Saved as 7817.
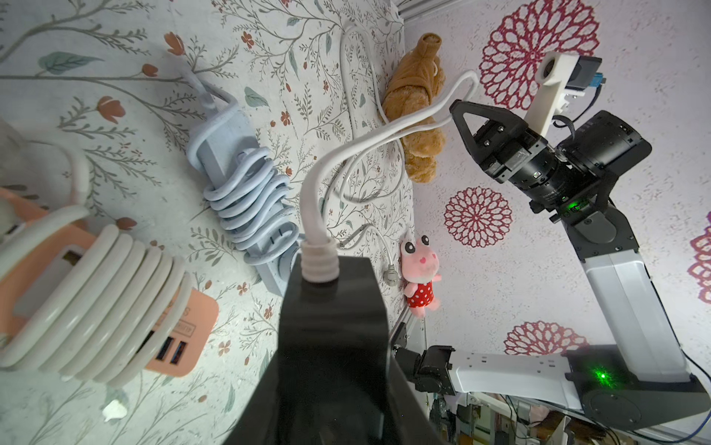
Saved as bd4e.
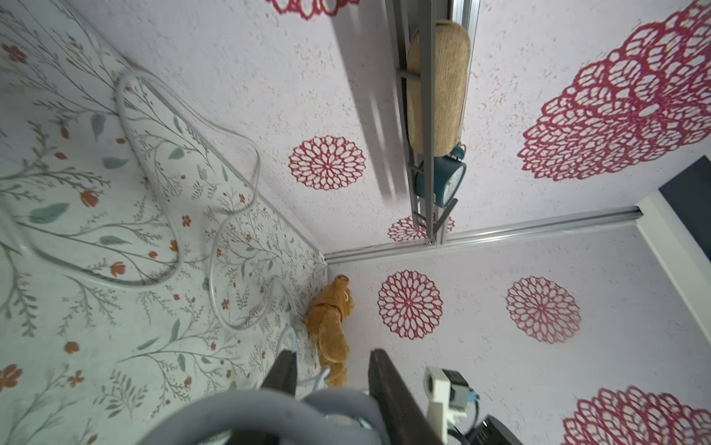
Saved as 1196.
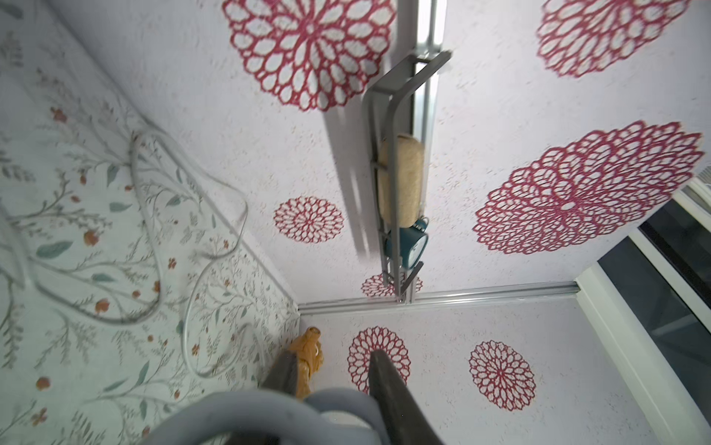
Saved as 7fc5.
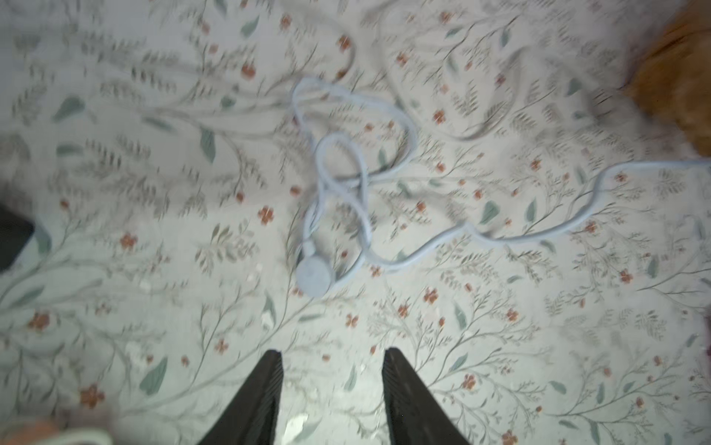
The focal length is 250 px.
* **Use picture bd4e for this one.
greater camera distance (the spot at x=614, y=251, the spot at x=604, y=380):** spot at x=614, y=251
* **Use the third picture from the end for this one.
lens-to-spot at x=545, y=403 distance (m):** 0.629
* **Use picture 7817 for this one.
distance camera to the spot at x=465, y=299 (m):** 0.793
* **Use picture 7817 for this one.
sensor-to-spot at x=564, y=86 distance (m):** 0.307
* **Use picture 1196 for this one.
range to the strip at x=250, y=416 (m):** 0.061
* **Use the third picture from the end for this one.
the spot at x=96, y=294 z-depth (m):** 0.243
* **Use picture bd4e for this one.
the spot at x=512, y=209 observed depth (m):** 0.711
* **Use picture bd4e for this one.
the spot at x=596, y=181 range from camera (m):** 0.601
